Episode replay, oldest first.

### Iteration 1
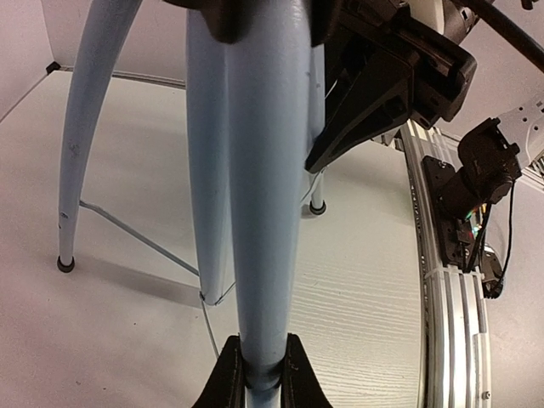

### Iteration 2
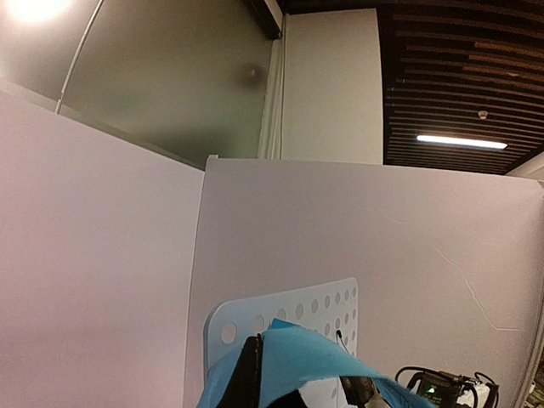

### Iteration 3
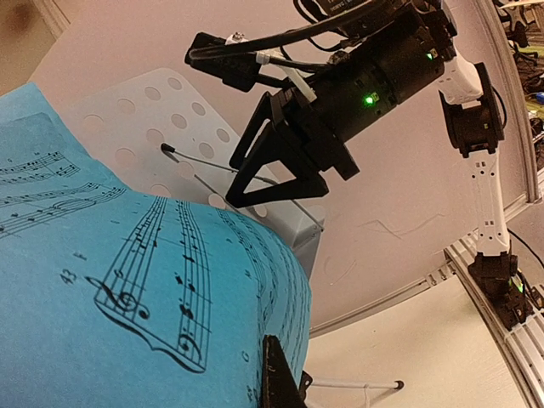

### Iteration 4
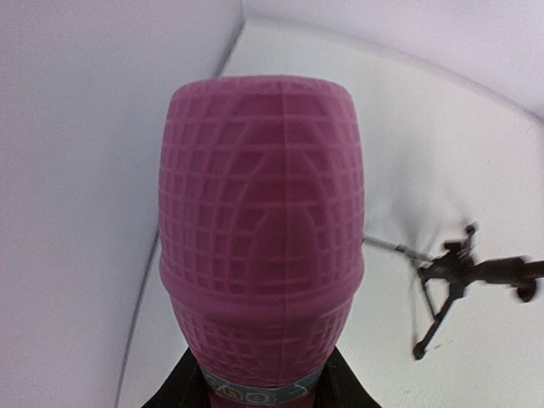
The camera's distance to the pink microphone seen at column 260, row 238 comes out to 4.8 cm.
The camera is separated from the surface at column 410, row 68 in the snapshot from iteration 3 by 17.1 cm.
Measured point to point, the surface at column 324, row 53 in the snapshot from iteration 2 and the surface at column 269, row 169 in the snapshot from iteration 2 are 92.0 cm apart.
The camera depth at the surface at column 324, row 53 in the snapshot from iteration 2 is 136.2 cm.
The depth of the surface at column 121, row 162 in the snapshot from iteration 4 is 21.3 cm.
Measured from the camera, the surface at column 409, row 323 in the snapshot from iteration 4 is 27.3 cm away.
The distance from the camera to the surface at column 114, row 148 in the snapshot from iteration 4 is 19.9 cm.
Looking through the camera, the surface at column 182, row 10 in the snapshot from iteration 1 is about 38.7 cm away.
